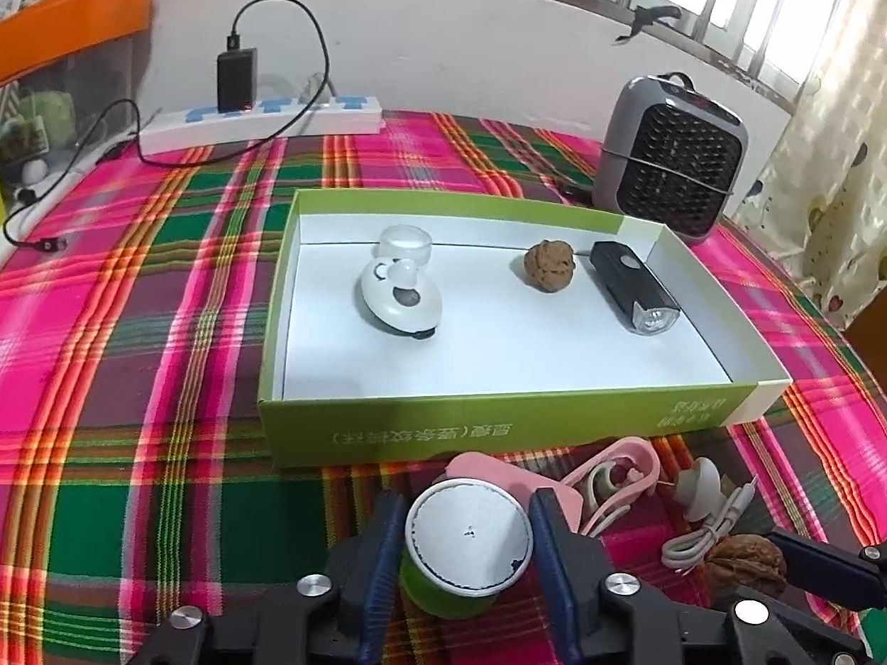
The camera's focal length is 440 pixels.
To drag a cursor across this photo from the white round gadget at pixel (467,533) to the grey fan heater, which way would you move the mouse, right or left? Right.
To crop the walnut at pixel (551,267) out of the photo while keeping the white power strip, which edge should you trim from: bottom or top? Bottom.
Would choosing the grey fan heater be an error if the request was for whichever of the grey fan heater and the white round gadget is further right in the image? No.
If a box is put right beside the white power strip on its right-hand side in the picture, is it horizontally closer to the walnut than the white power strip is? Yes.
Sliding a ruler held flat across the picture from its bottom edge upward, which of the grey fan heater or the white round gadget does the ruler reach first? The white round gadget.
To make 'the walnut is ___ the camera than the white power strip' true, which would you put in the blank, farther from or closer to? Closer to.
